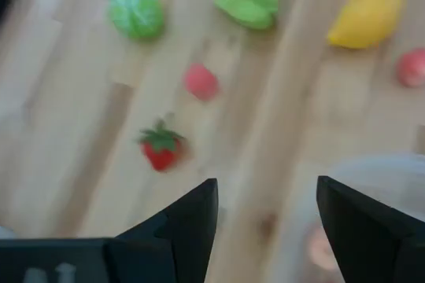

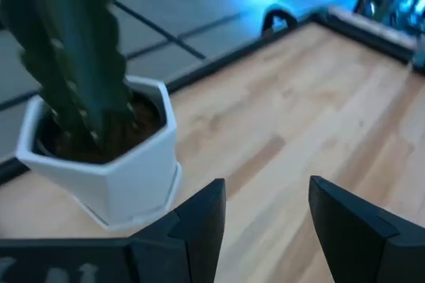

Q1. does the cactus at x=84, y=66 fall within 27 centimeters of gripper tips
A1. Yes.

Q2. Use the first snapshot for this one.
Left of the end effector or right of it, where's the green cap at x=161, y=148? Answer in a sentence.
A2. I'm going with left.

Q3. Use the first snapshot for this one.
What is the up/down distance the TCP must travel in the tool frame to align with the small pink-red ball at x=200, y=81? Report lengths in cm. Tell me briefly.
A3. 3.0 centimeters up.

